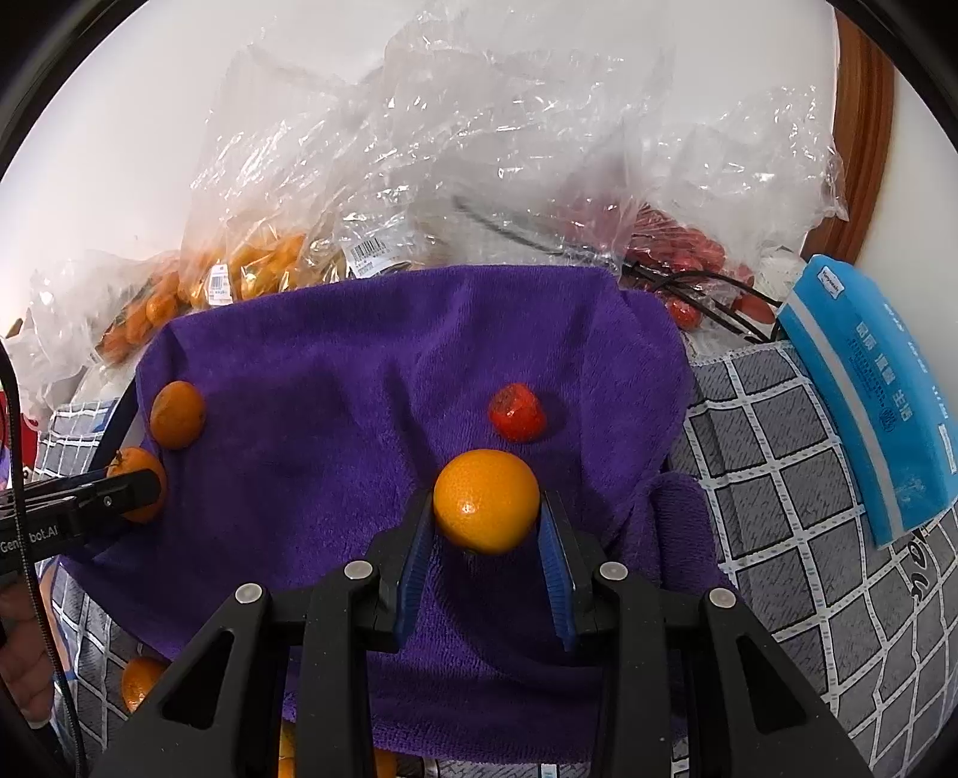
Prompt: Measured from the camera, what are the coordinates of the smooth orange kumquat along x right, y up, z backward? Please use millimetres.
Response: (1, -27, -102)

